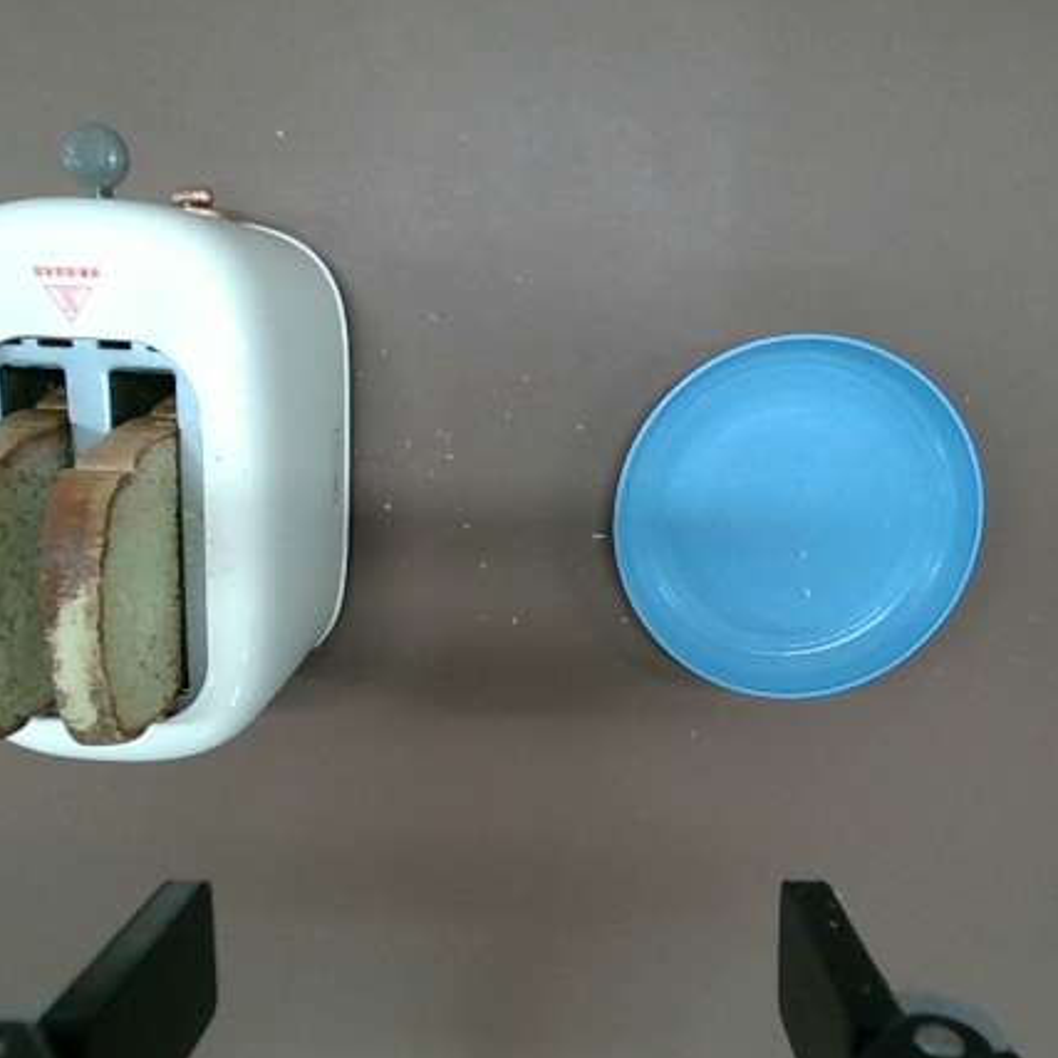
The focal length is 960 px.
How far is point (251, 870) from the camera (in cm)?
58.0
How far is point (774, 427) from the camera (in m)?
0.520
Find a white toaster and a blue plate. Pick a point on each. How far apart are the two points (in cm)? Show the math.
White toaster: pixel (120, 303), depth ≈ 34.8 cm
Blue plate: pixel (796, 514), depth ≈ 53.1 cm
Difference in the image plane ≈ 30.0 cm
Depth difference = 53.1 − 34.8 = 18.3 cm
Distance = √(difference in the image plane² + depth difference²) = √(30.0² + 18.3²) = 35.1 cm
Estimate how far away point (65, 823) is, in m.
0.572
